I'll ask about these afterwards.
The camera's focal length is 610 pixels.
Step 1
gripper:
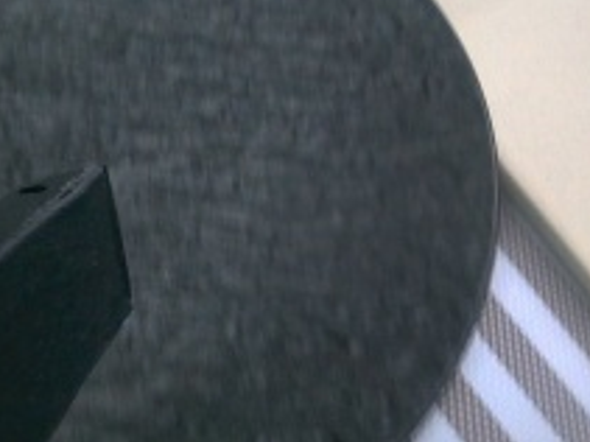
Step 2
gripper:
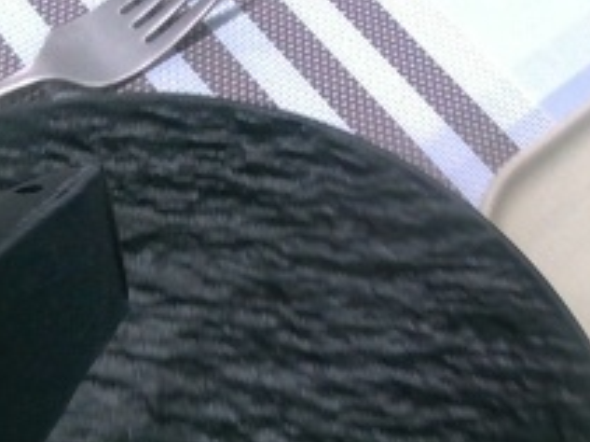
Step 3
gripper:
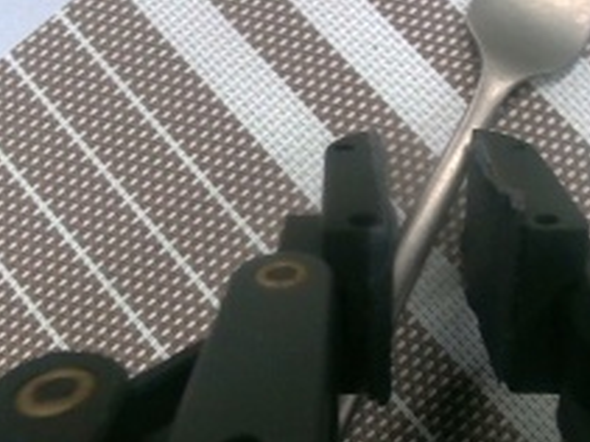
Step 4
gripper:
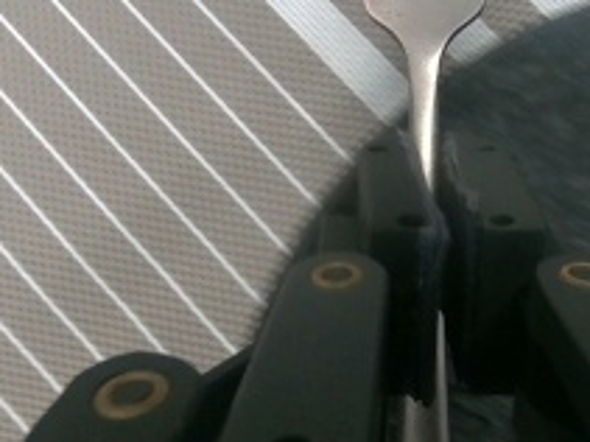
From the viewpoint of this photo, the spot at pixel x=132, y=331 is 5.8 inches away.
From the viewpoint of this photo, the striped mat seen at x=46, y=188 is 6.1 inches away.
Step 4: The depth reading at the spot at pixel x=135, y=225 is 5.9 inches.
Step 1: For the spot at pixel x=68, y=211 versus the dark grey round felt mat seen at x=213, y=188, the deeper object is the dark grey round felt mat seen at x=213, y=188.
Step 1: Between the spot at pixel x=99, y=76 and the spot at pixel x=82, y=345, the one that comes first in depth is the spot at pixel x=82, y=345.
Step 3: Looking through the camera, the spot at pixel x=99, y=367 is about 2.6 inches away.
